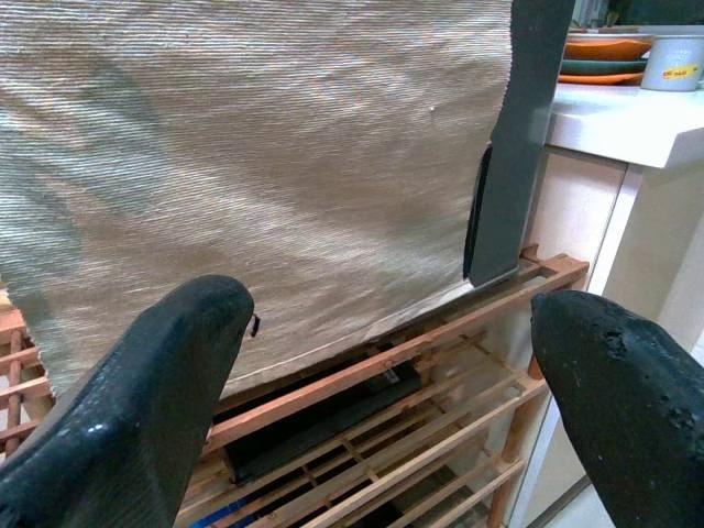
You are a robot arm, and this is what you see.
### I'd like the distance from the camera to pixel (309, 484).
I'd estimate 0.490 m.

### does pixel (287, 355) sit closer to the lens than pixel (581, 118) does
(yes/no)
Yes.

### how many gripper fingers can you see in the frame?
two fingers

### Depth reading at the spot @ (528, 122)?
The depth is 0.384 m.

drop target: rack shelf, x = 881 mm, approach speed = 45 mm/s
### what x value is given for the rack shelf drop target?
The x value for the rack shelf drop target is 881 mm.

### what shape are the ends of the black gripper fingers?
rounded, blunt tips

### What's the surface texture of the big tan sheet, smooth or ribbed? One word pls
ribbed

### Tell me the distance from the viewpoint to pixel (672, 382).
Somewhere near 0.062 m.

